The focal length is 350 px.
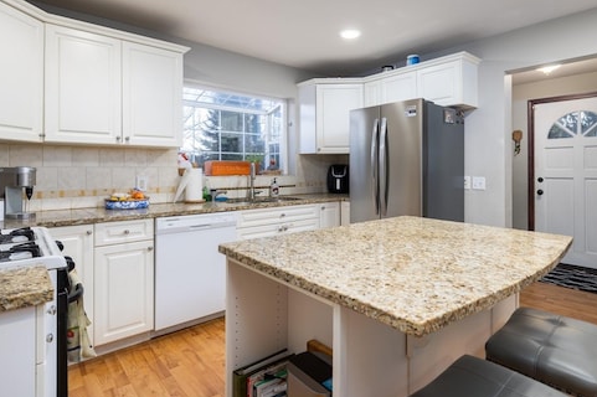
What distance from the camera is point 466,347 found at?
1329mm

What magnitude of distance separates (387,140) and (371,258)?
6.57 ft

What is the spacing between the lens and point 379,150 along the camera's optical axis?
2.99 m

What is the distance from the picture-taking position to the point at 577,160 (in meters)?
3.81

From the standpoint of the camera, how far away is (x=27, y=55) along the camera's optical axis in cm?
215

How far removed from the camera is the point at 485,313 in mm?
1437

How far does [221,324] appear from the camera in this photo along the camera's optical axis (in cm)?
277

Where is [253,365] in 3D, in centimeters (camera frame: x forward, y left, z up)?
(130, 15, -59)

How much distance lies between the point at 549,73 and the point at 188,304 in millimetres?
4482

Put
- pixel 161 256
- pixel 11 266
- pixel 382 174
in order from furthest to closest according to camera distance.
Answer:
1. pixel 382 174
2. pixel 161 256
3. pixel 11 266

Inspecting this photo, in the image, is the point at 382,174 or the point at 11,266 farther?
the point at 382,174

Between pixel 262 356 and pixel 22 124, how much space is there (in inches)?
77.4

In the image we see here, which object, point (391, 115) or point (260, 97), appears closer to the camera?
point (391, 115)

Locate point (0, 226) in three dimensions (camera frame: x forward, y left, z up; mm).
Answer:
(2031, 1593, -144)

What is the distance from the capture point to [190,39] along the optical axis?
3.08 metres

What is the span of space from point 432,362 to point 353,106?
289 cm

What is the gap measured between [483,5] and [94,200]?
313 cm

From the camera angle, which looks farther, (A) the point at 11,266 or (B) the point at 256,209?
(B) the point at 256,209

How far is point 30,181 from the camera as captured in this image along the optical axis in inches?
87.6

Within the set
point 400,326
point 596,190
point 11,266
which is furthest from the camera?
point 596,190

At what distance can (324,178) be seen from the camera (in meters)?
4.21

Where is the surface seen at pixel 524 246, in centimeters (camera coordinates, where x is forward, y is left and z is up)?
(124, -84, -18)

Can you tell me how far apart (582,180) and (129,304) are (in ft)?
15.2
